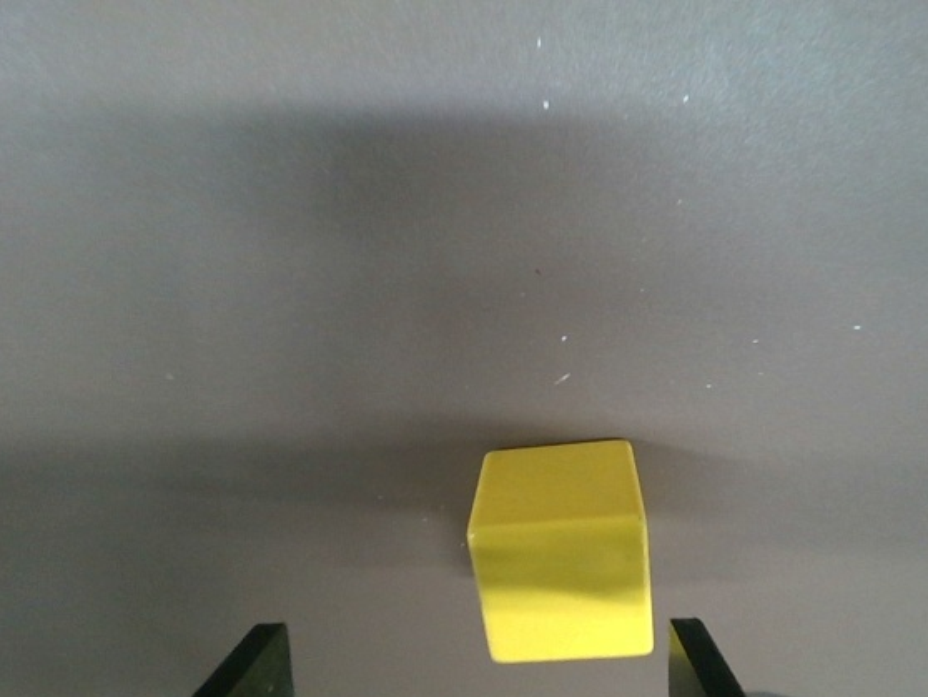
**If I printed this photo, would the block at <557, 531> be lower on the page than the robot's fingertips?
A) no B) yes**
A

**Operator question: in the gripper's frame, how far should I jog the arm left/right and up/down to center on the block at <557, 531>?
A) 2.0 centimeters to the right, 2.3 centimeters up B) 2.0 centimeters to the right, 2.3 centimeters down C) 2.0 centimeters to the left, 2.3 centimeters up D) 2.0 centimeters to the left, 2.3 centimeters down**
A

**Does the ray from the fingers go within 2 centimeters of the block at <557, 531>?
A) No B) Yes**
A

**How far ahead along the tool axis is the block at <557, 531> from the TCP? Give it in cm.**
1.3 centimeters

